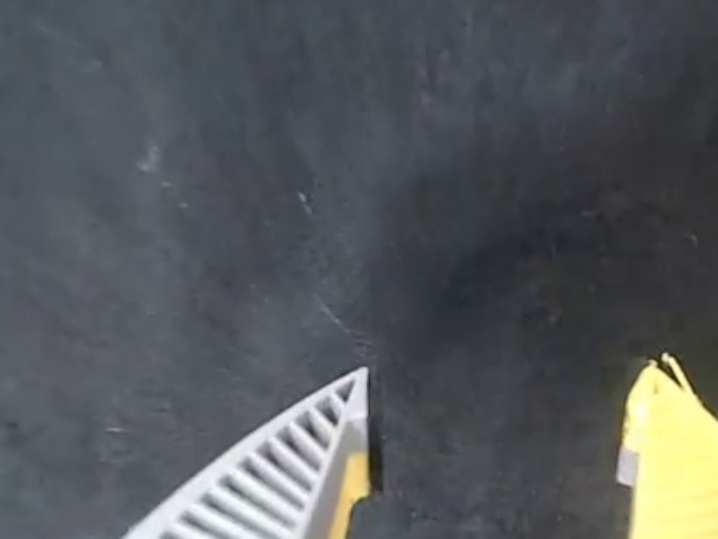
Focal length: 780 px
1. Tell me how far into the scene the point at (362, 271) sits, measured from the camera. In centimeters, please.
Approx. 13.9 centimeters
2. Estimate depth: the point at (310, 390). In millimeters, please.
Approx. 145 millimeters
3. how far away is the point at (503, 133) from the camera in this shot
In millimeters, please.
Approx. 131 millimeters
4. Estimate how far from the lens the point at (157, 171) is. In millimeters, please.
Approx. 139 millimeters
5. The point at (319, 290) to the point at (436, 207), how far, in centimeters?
Approx. 2.6 centimeters
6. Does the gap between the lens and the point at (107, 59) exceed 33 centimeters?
Nope
